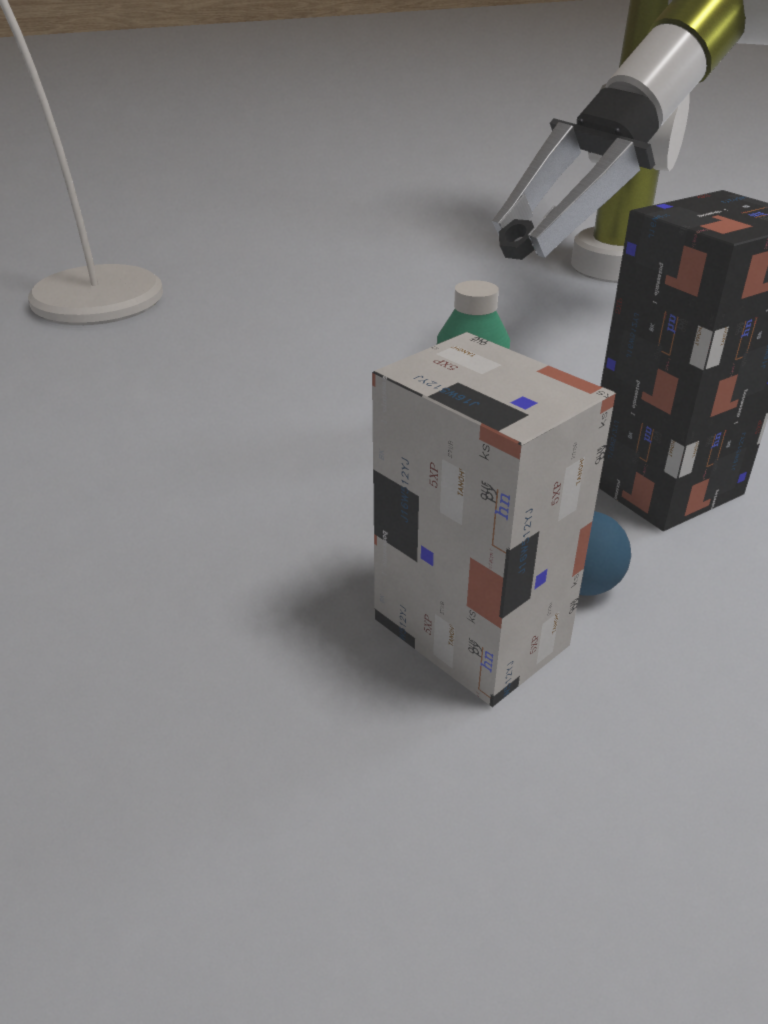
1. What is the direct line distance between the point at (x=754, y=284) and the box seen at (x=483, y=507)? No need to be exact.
About 225 millimetres
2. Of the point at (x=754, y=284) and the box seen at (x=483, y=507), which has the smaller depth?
The box seen at (x=483, y=507)
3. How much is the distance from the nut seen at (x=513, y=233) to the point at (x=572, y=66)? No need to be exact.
About 1839 millimetres
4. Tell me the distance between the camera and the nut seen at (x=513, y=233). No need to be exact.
About 627 millimetres
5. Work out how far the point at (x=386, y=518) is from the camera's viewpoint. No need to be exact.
About 427 millimetres
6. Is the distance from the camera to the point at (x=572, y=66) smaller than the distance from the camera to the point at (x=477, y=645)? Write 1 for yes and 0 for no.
0
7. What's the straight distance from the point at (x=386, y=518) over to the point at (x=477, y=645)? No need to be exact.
About 79 millimetres
